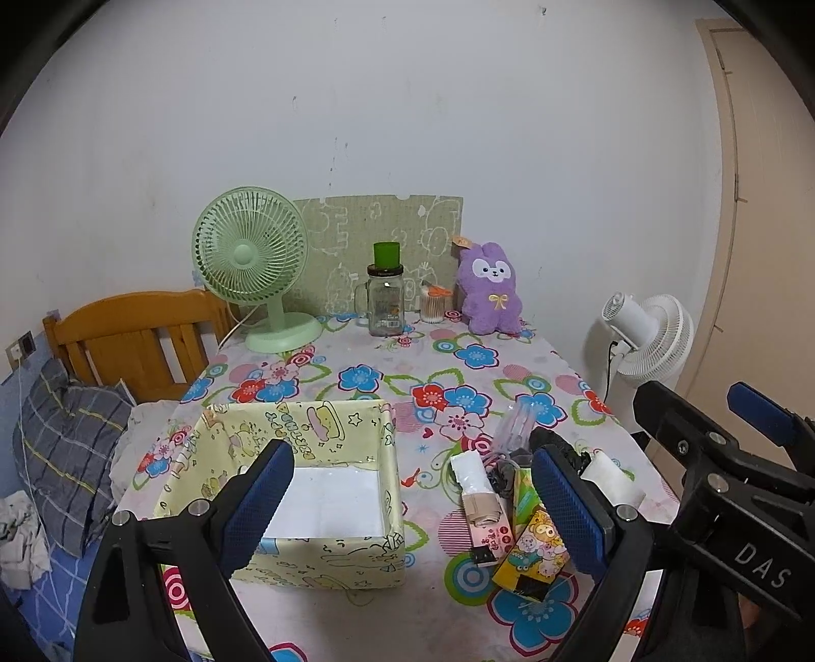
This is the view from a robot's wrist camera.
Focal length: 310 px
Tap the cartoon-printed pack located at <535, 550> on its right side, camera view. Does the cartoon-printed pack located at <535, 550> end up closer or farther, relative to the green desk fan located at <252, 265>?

closer

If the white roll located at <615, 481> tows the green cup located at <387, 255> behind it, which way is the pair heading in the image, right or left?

right

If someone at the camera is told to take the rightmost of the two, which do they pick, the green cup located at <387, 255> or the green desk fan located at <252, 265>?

the green cup

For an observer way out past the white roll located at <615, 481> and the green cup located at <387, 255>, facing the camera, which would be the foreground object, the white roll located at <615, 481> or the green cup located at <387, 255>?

the green cup

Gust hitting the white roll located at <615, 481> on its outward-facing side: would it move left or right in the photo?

left

